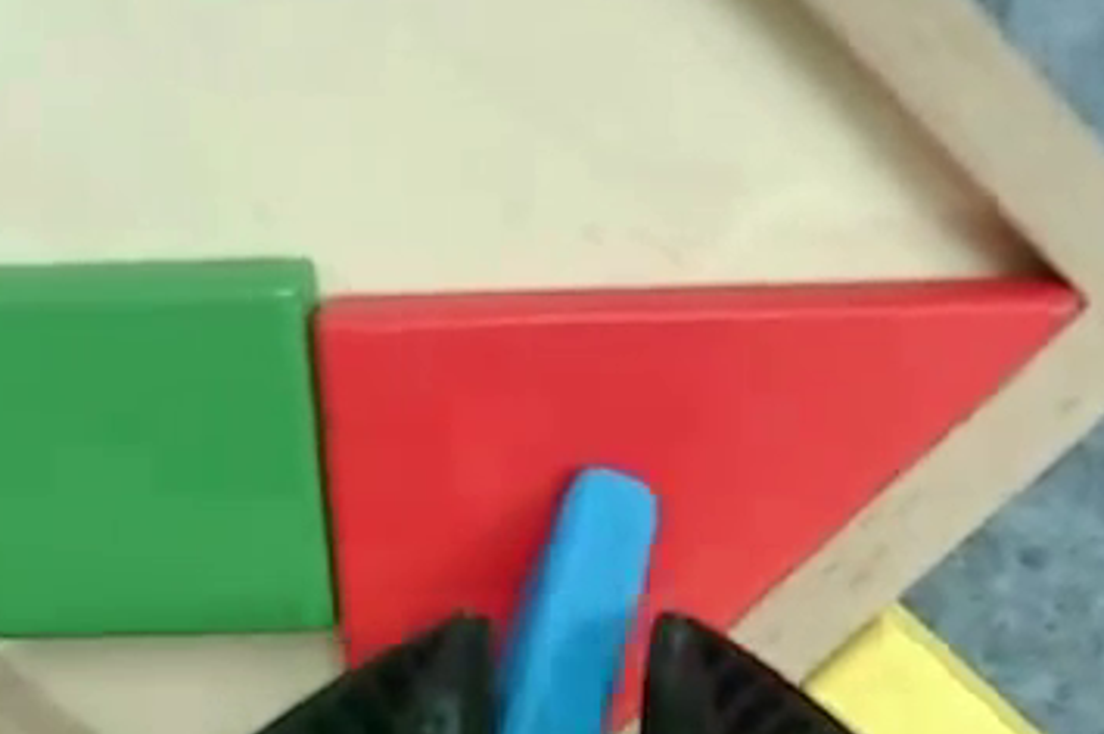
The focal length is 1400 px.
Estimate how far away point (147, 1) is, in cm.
12.3
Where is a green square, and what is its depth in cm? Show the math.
Position in the image: (119, 408)
Edge pixels: (115, 264), (126, 634)
Size in pixels = √((126 − 115)² + (634 − 264)²) = 370 px
Real size ≈ 3.5 cm
Depth = focal length × real size / size in pixels = 1400 × 3.5 / 370 = 13.2 cm
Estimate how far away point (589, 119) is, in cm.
12.7
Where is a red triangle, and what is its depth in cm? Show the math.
Position in the image: (769, 408)
Edge pixels: (329, 481), (940, 438)
Size in pixels = √((940 − 329)² + (481 − 438)²) = 613 px
Real size ≈ 5.6 cm
Depth = focal length × real size / size in pixels = 1400 × 5.6 / 613 = 12.8 cm
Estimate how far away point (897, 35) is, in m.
0.118
